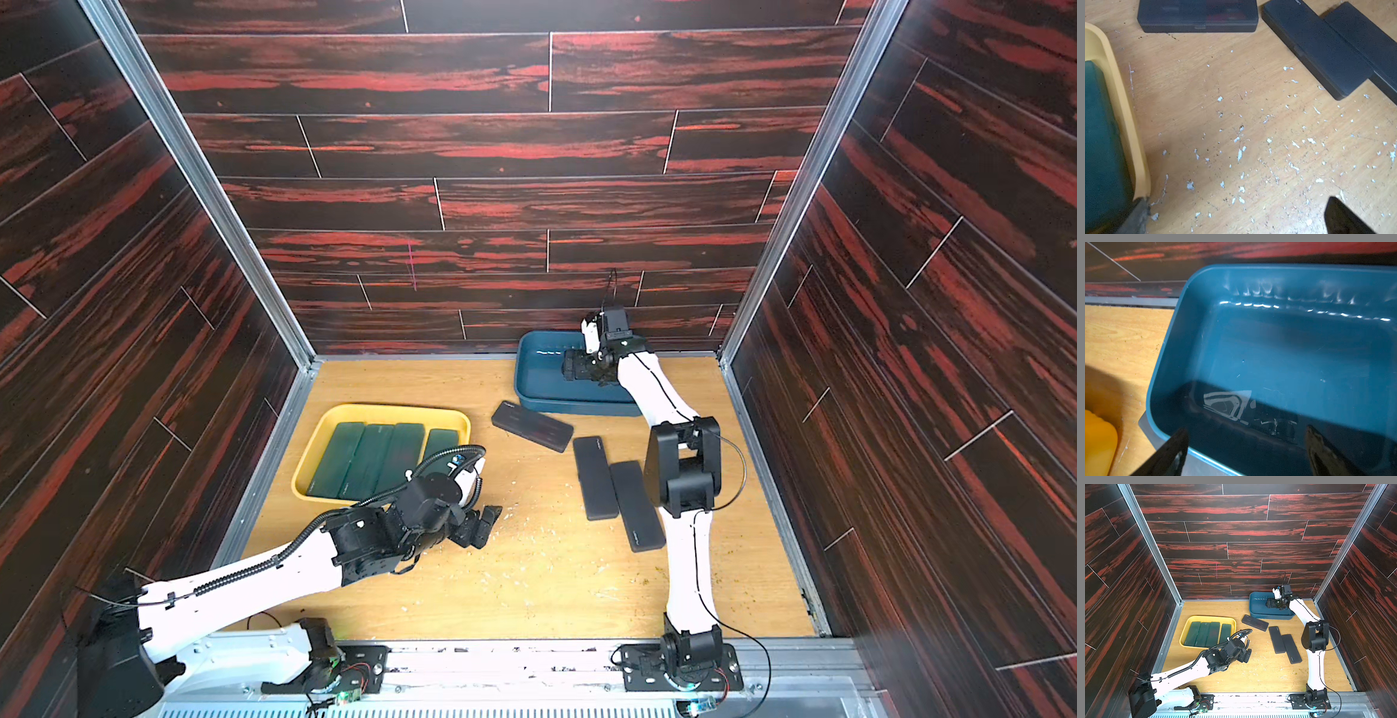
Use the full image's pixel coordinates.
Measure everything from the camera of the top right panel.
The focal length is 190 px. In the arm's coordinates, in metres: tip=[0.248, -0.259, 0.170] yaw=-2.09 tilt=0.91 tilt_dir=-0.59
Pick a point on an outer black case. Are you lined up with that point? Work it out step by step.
Outer black case: at (1382, 53)
Going straight down, the gripper lands at: (1220, 199)
Offset right in the image ~ 0.254 m
Offset up in the image ~ 0.196 m
Image right, in the arm's axes = (cos(yaw), sin(yaw)) = (cos(-2.09), sin(-2.09)) = (-0.496, -0.868)
Image up, in the arm's axes = (-sin(yaw), cos(yaw)) = (0.868, -0.496)
Move = offset right * image right + offset up * image up = 0.254 * (-0.496, -0.868) + 0.196 * (0.868, -0.496) = (0.044, -0.318) m
New position = tip + move = (0.248, -0.259) + (0.044, -0.318) = (0.292, -0.577) m
Distance to move = sqrt(0.044**2 + (-0.318)**2) = 0.321 m
Lined up (within 0.02 m)? 0.321 >= 0.02, so no
